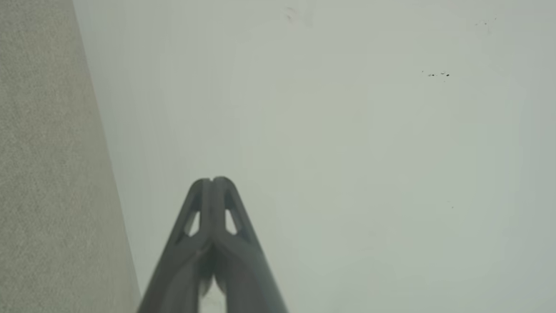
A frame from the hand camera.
<question>distance camera the spot at pixel (380, 102)
A) 1399 mm
B) 939 mm
C) 630 mm
D) 2085 mm</question>
<answer>C)</answer>
<question>distance camera the spot at pixel (502, 103)
A) 344 mm
B) 652 mm</question>
<answer>B)</answer>
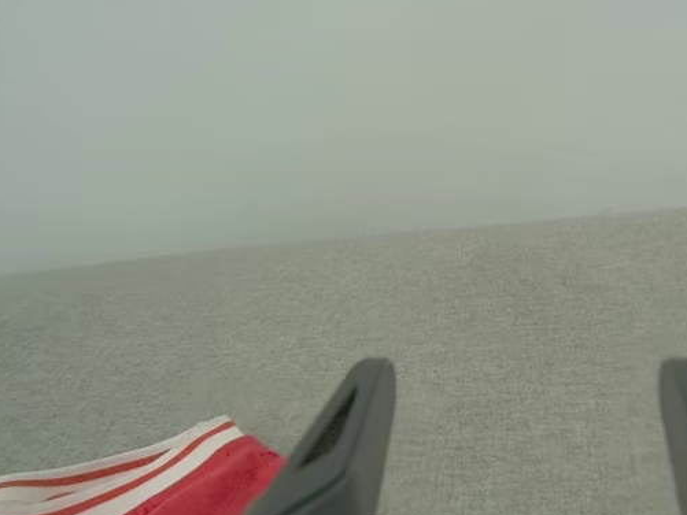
<question>distance camera the spot at pixel (136, 348)
A) 287 mm
B) 424 mm</question>
<answer>B)</answer>
<question>distance camera the spot at pixel (683, 336)
A) 205 mm
B) 141 mm
C) 299 mm
D) 96 mm</question>
<answer>C)</answer>
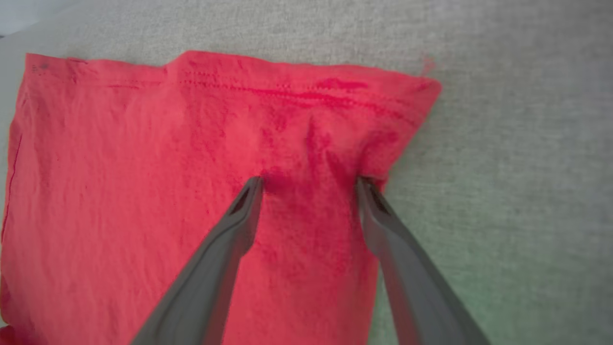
<question>distance camera the spot at pixel (134, 69)
A) 153 mm
B) 70 mm
C) 225 mm
D) 104 mm</question>
<answer>A)</answer>
<question>distance camera the spot at pixel (334, 276)
A) 38 mm
B) 105 mm
C) 64 mm
D) 23 mm</question>
<answer>B)</answer>
